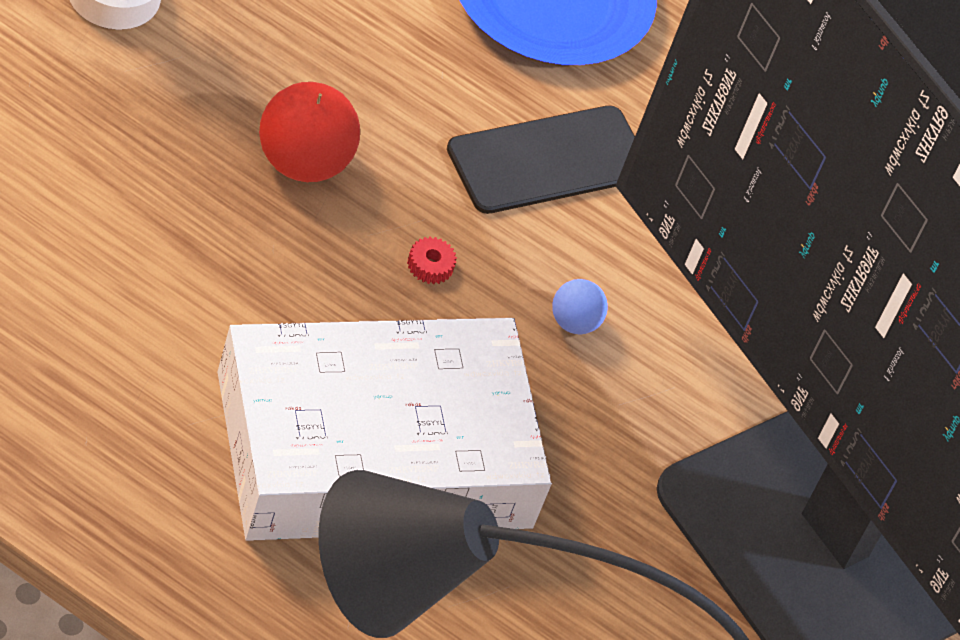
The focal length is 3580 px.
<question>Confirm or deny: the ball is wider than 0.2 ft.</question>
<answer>nope</answer>
